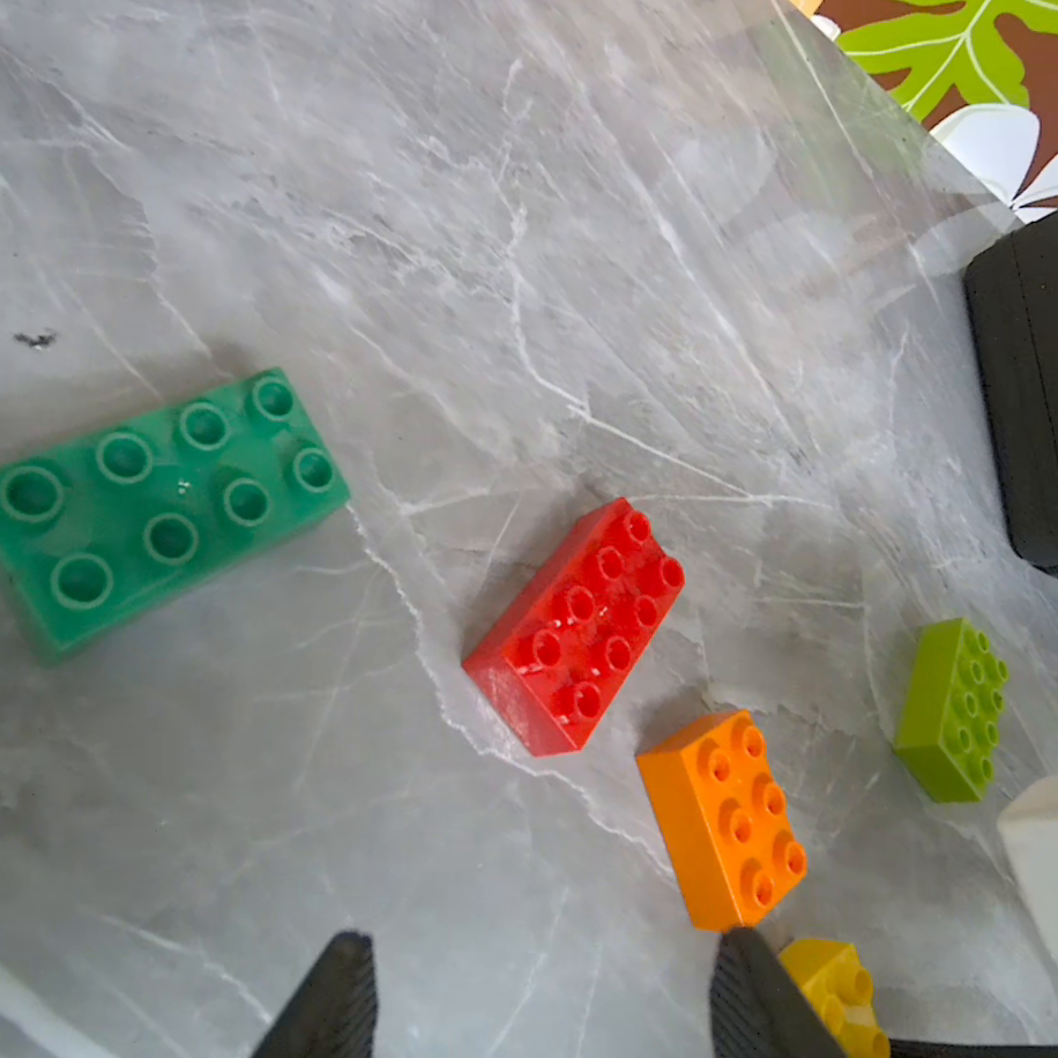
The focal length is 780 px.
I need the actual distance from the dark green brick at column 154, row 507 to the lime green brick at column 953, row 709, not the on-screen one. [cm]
29 cm
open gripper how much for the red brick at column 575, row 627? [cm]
3 cm
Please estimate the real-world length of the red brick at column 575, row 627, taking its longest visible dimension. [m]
0.07 m
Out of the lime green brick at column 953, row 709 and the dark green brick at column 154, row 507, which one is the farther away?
the lime green brick
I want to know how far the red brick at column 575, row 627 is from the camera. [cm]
20 cm
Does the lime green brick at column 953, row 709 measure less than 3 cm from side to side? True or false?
false
